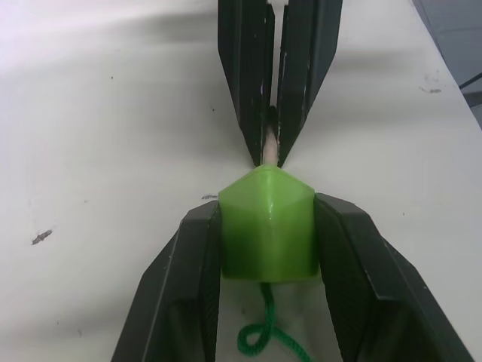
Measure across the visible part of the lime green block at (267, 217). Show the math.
Real span ≈ 3.3 cm
Endpoints: (265, 165), (270, 281)
Span in the image = √((270 − 265)² + (281 − 165)²) = 116 px
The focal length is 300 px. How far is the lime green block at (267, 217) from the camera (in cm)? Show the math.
Depth = focal length × real span ÷ span in the image = 300 × 3.3 ÷ 116 = 8.5 cm
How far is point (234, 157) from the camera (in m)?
0.11
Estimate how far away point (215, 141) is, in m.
0.11
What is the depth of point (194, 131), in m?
0.12
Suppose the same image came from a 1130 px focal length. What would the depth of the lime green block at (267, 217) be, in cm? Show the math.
Depth = focal length × real span ÷ span in the image = 1130 × 3.3 ÷ 116 = 32.1 cm
